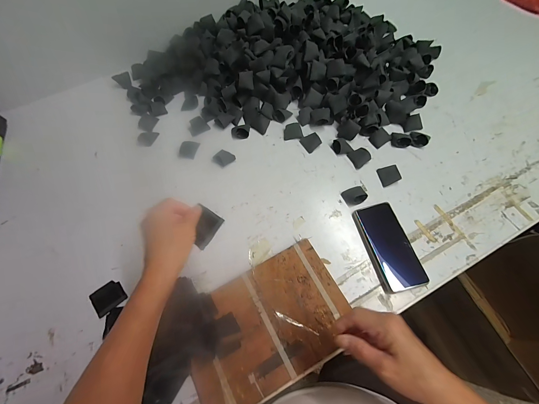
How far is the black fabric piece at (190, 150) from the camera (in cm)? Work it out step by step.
Edge pixels: (179, 147), (196, 151)
Real size ≈ 4.0 cm
Size in pixels = √((196 - 179)² + (151 - 147)²) = 17 px
Focal length ≈ 240 px
Depth = focal length × real size / size in pixels = 240 × 4.0 / 17 = 56.5 cm
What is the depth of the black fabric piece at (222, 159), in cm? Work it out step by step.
Edge pixels: (217, 152), (233, 162)
Real size ≈ 4.2 cm
Size in pixels = √((233 - 217)² + (162 - 152)²) = 19 px
Depth = focal length × real size / size in pixels = 240 × 4.2 / 19 = 53.1 cm
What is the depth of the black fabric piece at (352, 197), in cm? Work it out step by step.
Edge pixels: (344, 201), (365, 190)
Real size ≈ 4.7 cm
Size in pixels = √((365 - 344)² + (201 - 190)²) = 24 px
Depth = focal length × real size / size in pixels = 240 × 4.7 / 24 = 47.0 cm
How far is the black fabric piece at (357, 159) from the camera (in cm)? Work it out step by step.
Edge pixels: (351, 162), (368, 151)
Real size ≈ 4.4 cm
Size in pixels = √((368 - 351)² + (162 - 151)²) = 20 px
Depth = focal length × real size / size in pixels = 240 × 4.4 / 20 = 52.8 cm
